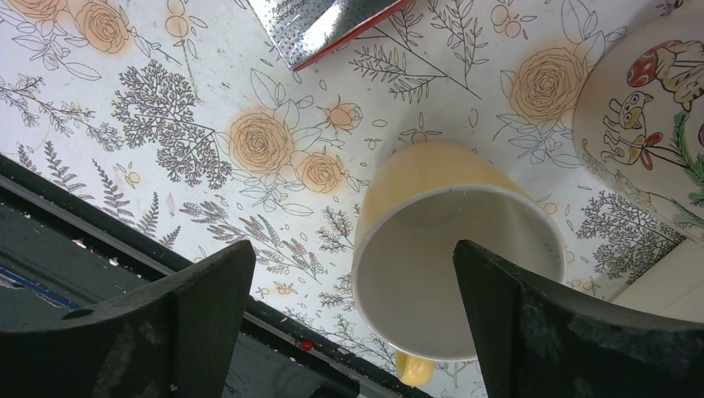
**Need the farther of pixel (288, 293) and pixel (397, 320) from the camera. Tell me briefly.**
Pixel (288, 293) is farther.

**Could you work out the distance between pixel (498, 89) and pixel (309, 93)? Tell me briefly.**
About 108 mm, straight-line.

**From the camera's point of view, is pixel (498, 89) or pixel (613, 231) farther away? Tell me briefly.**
Pixel (613, 231) is the more distant one.

